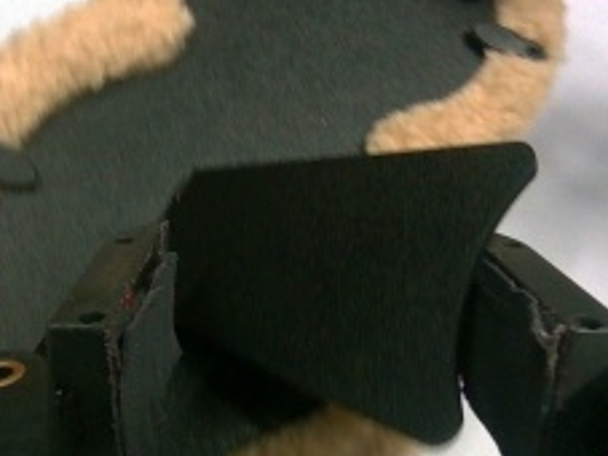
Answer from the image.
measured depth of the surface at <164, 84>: 0.146 metres
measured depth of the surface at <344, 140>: 0.145 metres
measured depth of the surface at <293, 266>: 0.113 metres
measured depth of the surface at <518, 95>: 0.157 metres
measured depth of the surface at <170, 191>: 0.131 metres
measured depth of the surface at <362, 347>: 0.093 metres
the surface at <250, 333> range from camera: 0.100 metres
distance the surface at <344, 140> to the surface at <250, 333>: 0.063 metres
